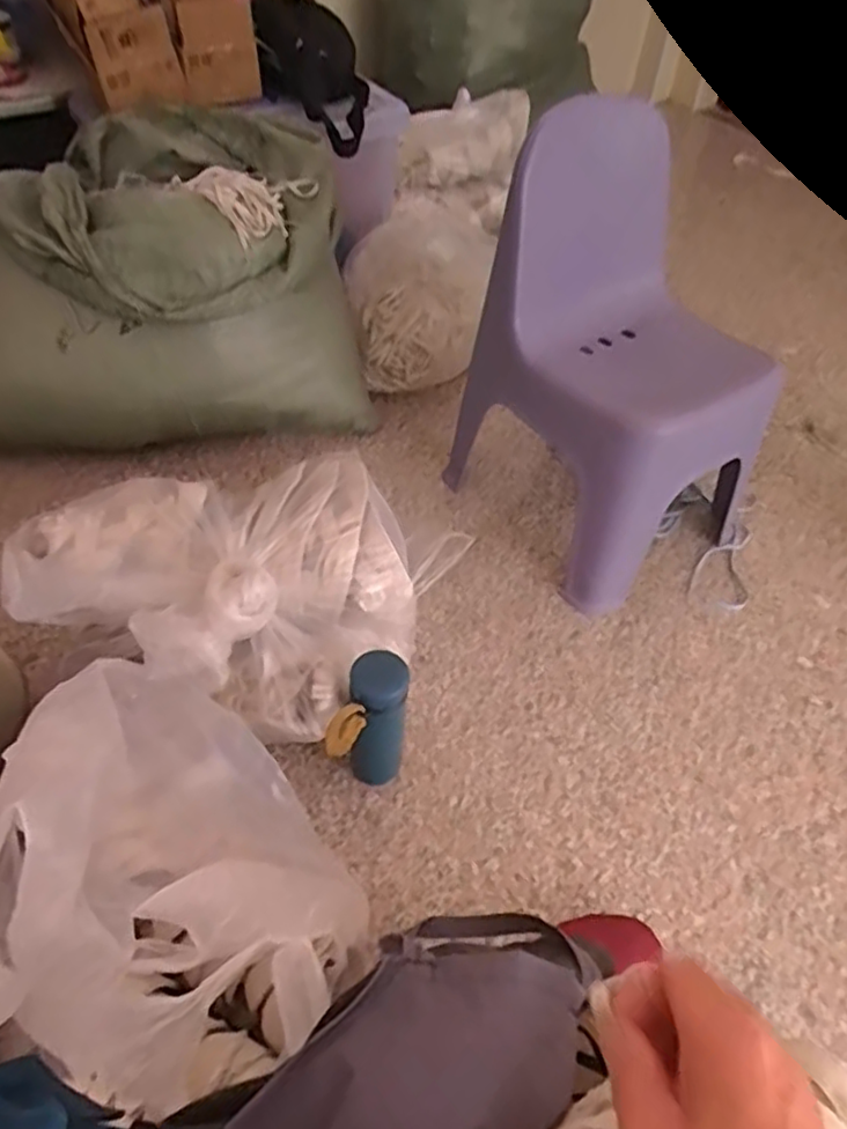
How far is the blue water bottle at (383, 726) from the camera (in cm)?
87.1
